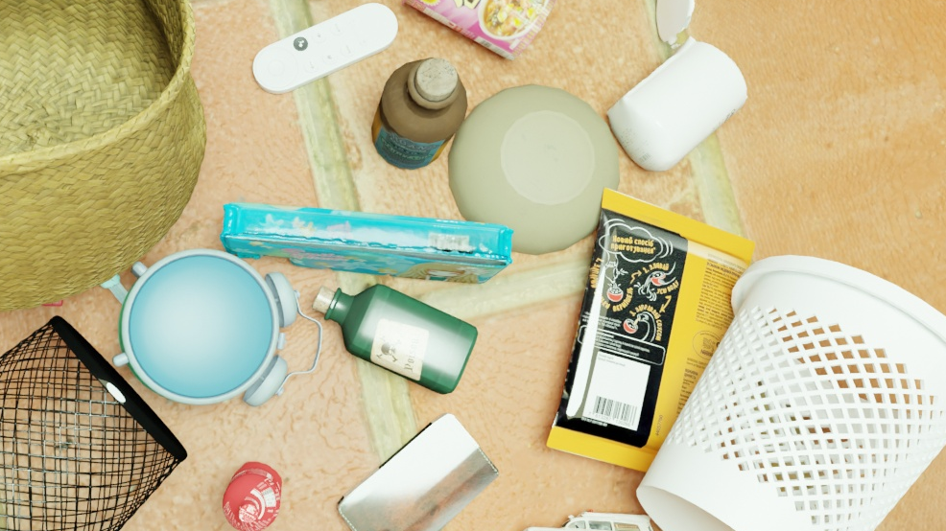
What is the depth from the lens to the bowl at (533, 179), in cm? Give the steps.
Edges: (447, 169), (619, 169)
Actual span across the line of sight ≈ 14.8 cm
Span in pixels = 619 - 447 = 172 px
Focal length ≈ 880 px
Distance = focal length · actual span / span in pixels = 880 · 14.8 / 172 = 75.7 cm
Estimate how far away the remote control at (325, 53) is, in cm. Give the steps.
Edges: (254, 79), (397, 18)
Actual span across the line of sight ≈ 13.6 cm
Span in pixels = √((397 - 254)² + (79 - 18)²) = 155 px
Distance = focal length · actual span / span in pixels = 880 · 13.6 / 155 = 77.2 cm
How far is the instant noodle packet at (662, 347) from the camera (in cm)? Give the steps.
Edges: (682, 215), (615, 465)
Actual span across the line of sight ≈ 22.0 cm
Span in pixels = √((682 - 615)² + (465 - 215)²) = 259 px
Distance = focal length · actual span / span in pixels = 880 · 22.0 / 259 = 74.7 cm
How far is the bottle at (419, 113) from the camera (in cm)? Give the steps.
Edges: (419, 59), (419, 168)
Actual span across the line of sight ≈ 8.7 cm
Span in pixels = 168 - 59 = 109 px
Distance = focal length · actual span / span in pixels = 880 · 8.7 / 109 = 70.2 cm
